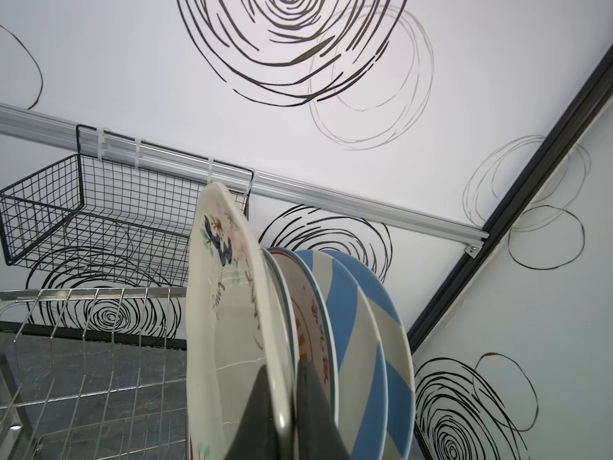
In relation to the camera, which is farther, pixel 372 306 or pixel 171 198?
pixel 171 198

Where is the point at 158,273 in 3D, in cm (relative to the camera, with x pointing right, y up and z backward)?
(-32.4, -8.8, -53.0)

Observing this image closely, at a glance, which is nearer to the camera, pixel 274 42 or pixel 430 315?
pixel 274 42

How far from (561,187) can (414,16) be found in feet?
1.303

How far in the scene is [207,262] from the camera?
7.37 inches

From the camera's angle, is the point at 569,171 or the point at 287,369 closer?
the point at 287,369

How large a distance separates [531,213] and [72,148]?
2.727 ft

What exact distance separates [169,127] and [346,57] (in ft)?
0.964

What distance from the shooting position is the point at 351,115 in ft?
1.435

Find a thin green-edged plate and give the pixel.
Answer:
(286,302)

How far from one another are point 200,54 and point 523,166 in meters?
0.620

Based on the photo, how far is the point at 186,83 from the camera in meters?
0.371

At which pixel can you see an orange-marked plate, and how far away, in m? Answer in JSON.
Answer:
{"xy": [312, 326], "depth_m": 0.171}

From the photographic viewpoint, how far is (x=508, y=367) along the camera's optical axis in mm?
530

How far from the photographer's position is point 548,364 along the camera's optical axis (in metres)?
0.478

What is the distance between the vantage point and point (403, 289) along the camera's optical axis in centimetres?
66.5

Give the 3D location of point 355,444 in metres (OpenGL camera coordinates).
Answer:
(0.030, -0.127, -0.167)

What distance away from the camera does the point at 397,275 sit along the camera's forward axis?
63.9cm

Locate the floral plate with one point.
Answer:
(227, 318)

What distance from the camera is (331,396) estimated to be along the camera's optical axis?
0.467 ft
